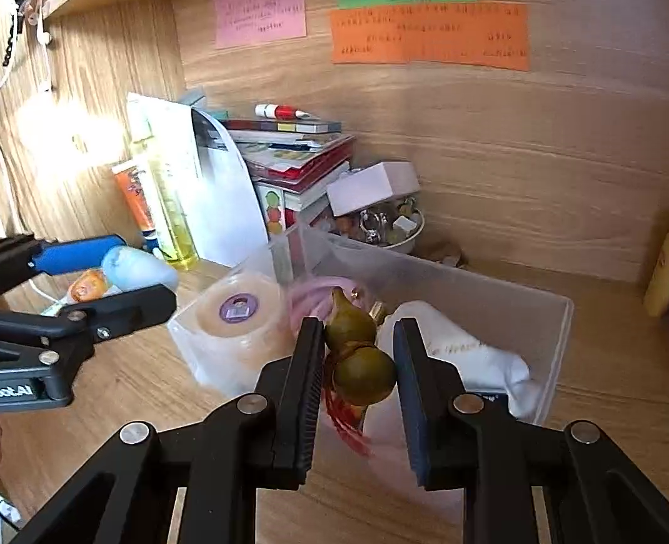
Which is at a greater distance from the camera, pixel (460, 345) or pixel (465, 313)?
A) pixel (460, 345)
B) pixel (465, 313)

B) pixel (465, 313)

dist pixel (317, 474) to pixel (428, 321)?
A) 29 centimetres
B) 13 centimetres

B) 13 centimetres

Relative to pixel (428, 321), how far back does pixel (452, 54) sit?
A) 9 centimetres
B) 14 centimetres

A) 9 centimetres

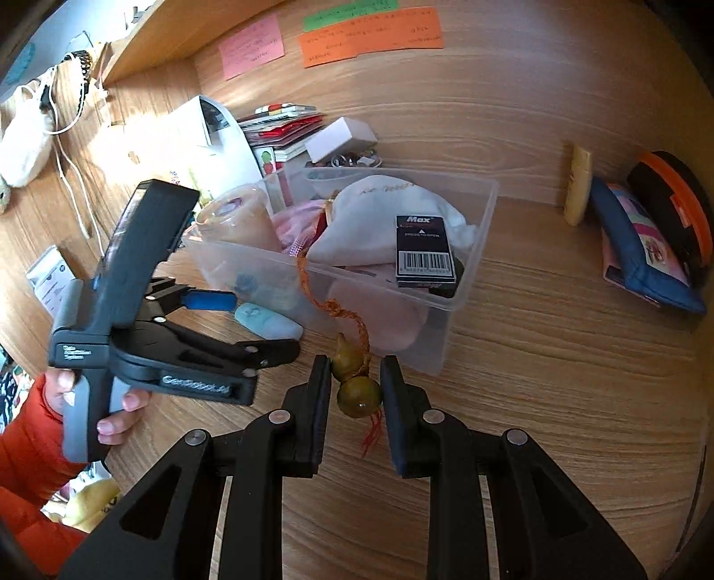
Which is at a greater distance from the camera, pixel (132, 250) or pixel (404, 434)?
A) pixel (132, 250)
B) pixel (404, 434)

A) pixel (132, 250)

dist pixel (581, 250) to pixel (404, 434)?
A) 21 centimetres
B) 29 centimetres

B) 29 centimetres

Relative to pixel (349, 210), how far back does pixel (174, 268) sit?
A) 10 centimetres
B) 19 centimetres
C) 69 centimetres
D) 37 centimetres

B) 19 centimetres

